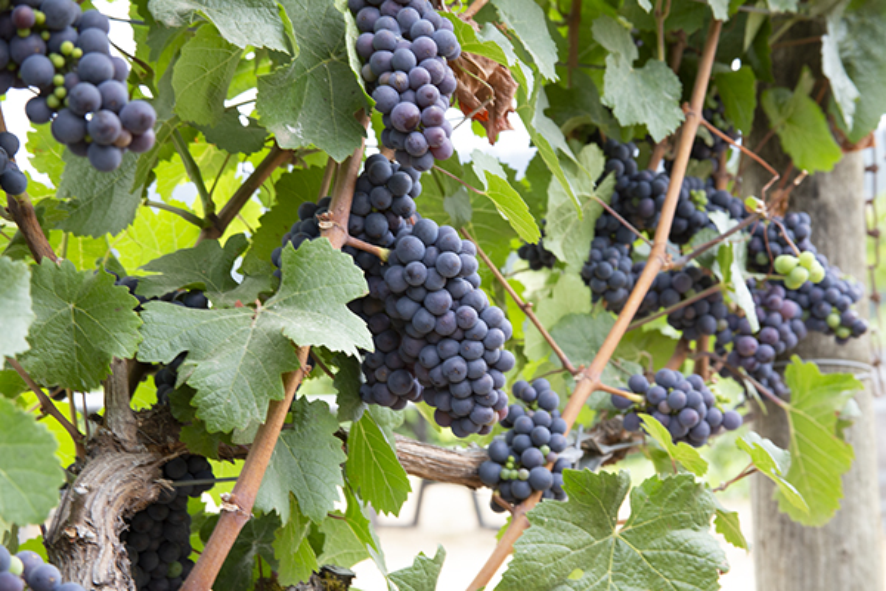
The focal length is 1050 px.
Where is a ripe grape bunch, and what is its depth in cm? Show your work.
Location: (677, 407)
Edge pixels: (612, 395), (740, 424)
Apparent size = √((740 − 612)² + (424 − 395)²) = 131 px
True size ≈ 7.8 cm
Depth = focal length × true size / apparent size = 1050 × 7.8 / 131 = 62.5 cm
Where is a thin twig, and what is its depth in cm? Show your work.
Location: (522, 305)
Edge pixels: (462, 228), (576, 373)
Apparent size = √((576 − 462)² + (373 − 228)²) = 184 px
True size ≈ 10.6 cm
Depth = focal length × true size / apparent size = 1050 × 10.6 / 184 = 60.5 cm
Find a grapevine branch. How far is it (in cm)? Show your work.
Location: (632, 300)
Edge pixels: (477, 588), (721, 25)
Apparent size = √((721 − 477)² + (588 − 25)²) = 614 px
True size ≈ 36.3 cm
Depth = focal length × true size / apparent size = 1050 × 36.3 / 614 = 62.1 cm
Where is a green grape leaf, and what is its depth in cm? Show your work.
Location: (257, 337)
Edge pixels: (180, 378), (363, 281)
Apparent size = √((363 − 180)² + (378 − 281)²) = 207 px
True size ≈ 8.7 cm
Depth = focal length × true size / apparent size = 1050 × 8.7 / 207 = 44.1 cm
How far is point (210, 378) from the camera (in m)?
0.426
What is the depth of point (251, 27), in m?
0.432
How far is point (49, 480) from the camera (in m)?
0.370
